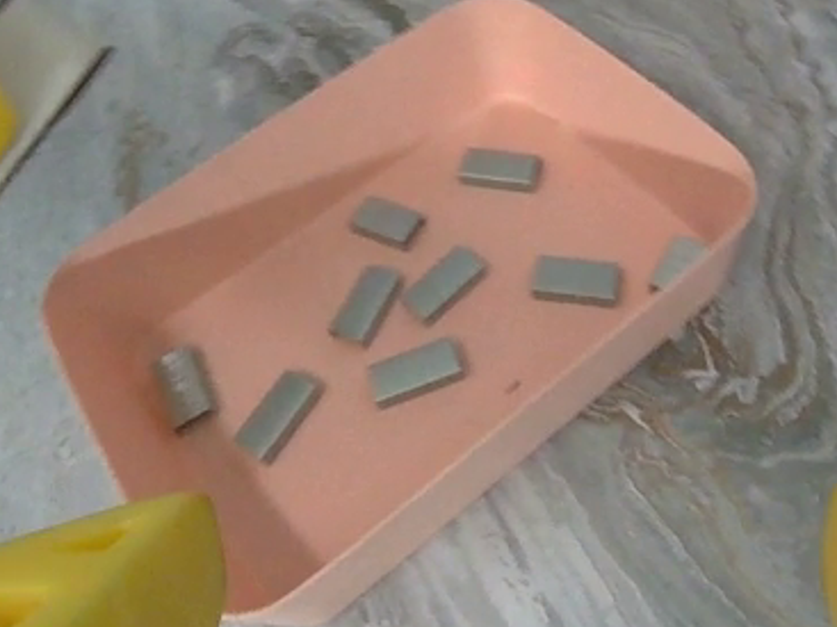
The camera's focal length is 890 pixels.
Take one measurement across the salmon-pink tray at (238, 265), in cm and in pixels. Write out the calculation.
Physical span ≈ 18.3 cm
Edges: (128, 498), (637, 73)
Span in pixels = sqrt((637 - 128)^2 + (498 - 73)^2) = 663 px
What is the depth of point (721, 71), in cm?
32.8
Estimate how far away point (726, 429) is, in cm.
24.7
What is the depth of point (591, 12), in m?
0.359
